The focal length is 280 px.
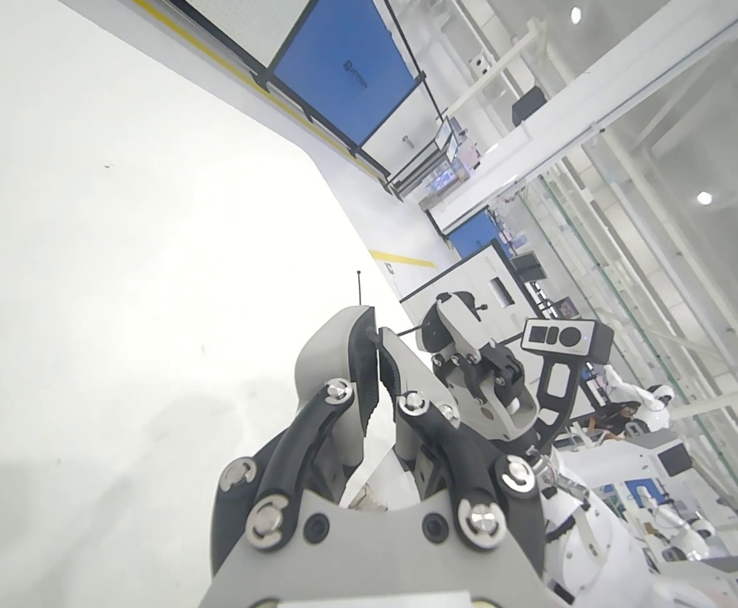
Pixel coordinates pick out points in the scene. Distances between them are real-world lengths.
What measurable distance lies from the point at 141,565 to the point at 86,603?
0.022 m

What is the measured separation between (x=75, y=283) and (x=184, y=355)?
0.078 m

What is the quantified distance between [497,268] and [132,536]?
113.7cm

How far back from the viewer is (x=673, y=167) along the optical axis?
3.005 m

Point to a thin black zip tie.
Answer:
(359, 288)

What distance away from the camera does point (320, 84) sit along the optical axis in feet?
7.055

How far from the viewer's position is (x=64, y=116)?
222 millimetres

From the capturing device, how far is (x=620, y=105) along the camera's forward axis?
7.193 feet

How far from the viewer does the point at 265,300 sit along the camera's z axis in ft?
1.015

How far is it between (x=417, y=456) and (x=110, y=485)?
0.177m

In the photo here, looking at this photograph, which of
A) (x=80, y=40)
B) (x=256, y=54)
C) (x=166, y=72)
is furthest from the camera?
(x=256, y=54)

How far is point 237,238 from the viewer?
319 mm

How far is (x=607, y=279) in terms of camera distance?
12.967 ft

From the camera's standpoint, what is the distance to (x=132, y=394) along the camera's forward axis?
17.4 cm

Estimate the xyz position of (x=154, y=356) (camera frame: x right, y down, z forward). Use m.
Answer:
(-0.151, 0.037, 0.195)

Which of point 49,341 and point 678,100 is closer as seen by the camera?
point 49,341

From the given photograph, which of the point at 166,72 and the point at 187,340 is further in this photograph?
the point at 166,72

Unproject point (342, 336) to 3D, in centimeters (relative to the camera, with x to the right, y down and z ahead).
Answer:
(-1.0, 1.3, 10.6)
